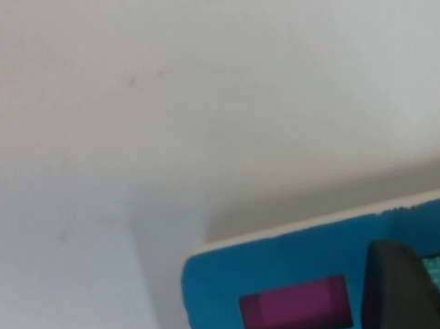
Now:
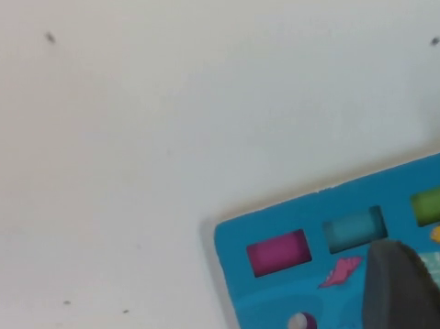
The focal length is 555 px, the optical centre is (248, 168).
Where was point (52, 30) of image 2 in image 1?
out of view
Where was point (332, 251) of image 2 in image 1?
hidden
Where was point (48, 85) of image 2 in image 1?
out of view
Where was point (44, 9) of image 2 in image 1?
out of view
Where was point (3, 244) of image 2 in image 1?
out of view
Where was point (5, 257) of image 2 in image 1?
out of view
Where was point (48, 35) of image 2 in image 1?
out of view
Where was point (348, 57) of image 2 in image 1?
out of view
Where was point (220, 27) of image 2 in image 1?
out of view
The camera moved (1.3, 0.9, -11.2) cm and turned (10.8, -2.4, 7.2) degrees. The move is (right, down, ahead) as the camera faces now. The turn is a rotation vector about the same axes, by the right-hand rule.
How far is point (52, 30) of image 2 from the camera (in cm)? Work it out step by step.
Match in image 1: out of view, so can't triangulate
Depth by eye ~ 22.4 cm
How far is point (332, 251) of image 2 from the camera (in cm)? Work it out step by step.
Match in image 1: hidden, so can't triangulate
Depth by eye ~ 22.6 cm
